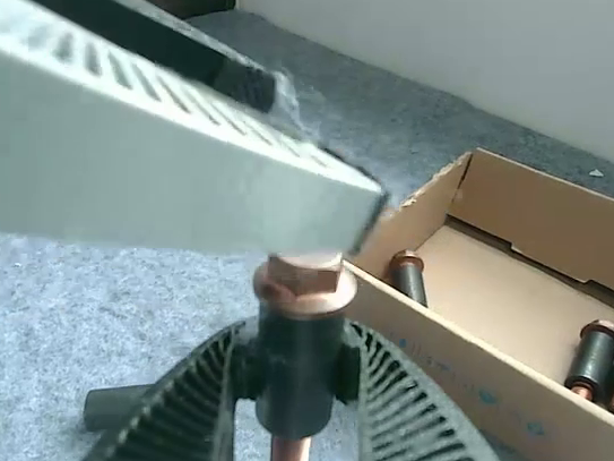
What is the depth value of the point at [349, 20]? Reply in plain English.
About 23.2 inches from the camera.
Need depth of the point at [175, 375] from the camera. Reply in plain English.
3.9 inches or so.
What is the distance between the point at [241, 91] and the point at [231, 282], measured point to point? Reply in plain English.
I get 7.9 inches.
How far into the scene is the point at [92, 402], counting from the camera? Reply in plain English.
I'd say 9.0 inches.
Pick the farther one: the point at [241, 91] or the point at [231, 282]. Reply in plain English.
The point at [231, 282] is the farther one.
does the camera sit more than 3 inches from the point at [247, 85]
Yes
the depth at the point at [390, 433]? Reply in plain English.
That's 3.4 inches.
